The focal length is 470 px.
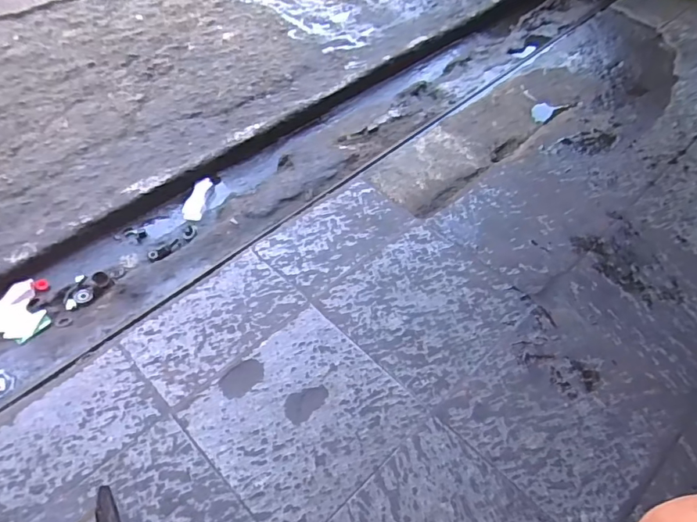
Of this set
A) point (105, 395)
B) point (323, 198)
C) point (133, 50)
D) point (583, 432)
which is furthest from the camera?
point (133, 50)

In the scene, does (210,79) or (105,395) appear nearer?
(105,395)

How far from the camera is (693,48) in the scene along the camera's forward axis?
1336mm

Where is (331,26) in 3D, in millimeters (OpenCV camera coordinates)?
(-51, -736, 1566)

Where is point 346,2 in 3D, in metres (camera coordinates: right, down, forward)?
(-0.004, -0.860, 1.668)

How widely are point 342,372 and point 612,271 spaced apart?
0.55m

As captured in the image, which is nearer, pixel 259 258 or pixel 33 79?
pixel 259 258

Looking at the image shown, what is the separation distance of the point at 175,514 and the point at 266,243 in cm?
50.5

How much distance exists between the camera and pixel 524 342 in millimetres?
785

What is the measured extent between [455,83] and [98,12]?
1208mm

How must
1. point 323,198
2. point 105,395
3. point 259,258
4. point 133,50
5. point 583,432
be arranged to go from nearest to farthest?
point 583,432
point 105,395
point 259,258
point 323,198
point 133,50

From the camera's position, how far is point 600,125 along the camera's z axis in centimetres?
115.8

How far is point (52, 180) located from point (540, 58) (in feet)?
4.28

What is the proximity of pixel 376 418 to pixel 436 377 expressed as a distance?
12.2cm

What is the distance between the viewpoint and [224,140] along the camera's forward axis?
3.883 ft

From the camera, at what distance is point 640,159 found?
1.08 metres

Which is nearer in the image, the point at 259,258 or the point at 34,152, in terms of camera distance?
the point at 259,258

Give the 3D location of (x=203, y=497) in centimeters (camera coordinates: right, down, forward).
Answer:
(-20.7, 34.1, 64.5)

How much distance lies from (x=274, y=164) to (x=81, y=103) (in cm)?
57.4

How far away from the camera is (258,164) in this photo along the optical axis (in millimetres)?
1196

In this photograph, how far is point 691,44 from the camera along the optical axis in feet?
4.43

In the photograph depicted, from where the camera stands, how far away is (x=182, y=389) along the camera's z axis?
2.466ft

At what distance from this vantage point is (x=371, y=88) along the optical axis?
1.41 meters
